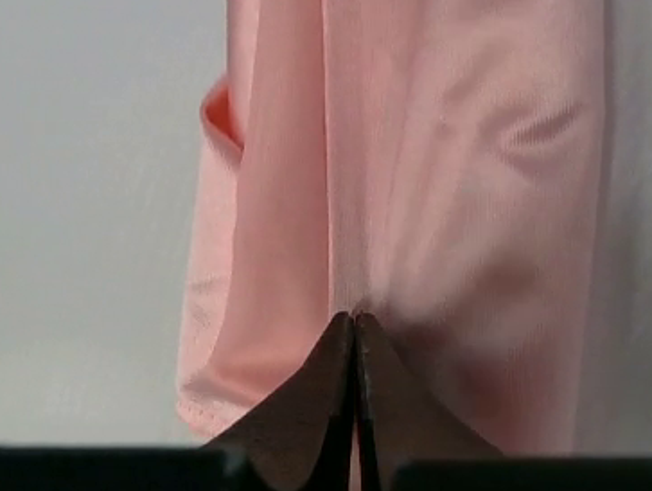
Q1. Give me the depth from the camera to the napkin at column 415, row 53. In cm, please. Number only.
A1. 13.9

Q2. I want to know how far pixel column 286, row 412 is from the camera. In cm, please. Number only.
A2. 9.3

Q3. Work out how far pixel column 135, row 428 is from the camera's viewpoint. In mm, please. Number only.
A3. 203

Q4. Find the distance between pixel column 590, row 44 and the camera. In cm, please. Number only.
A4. 12.2

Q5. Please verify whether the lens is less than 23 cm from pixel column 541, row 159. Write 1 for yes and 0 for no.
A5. 1

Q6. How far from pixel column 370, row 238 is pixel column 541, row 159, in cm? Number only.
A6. 3.7

